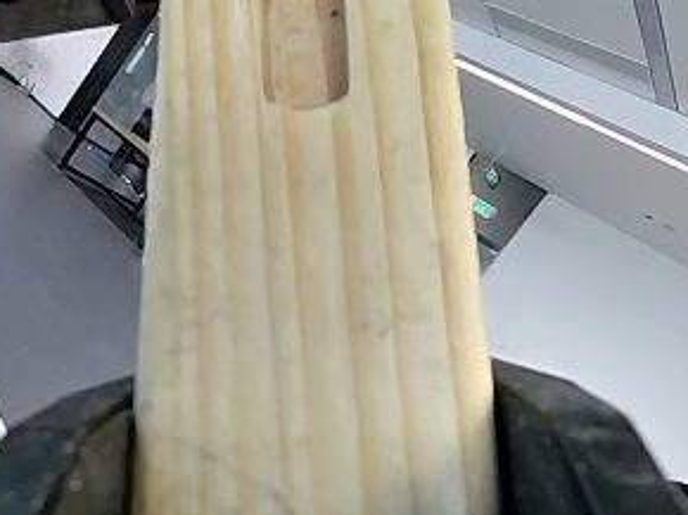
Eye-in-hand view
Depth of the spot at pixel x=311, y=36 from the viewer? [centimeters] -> 10.4 centimeters.
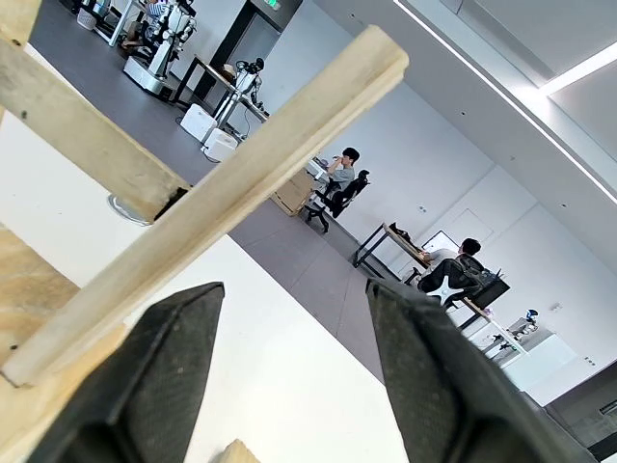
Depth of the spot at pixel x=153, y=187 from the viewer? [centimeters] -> 12.3 centimeters.
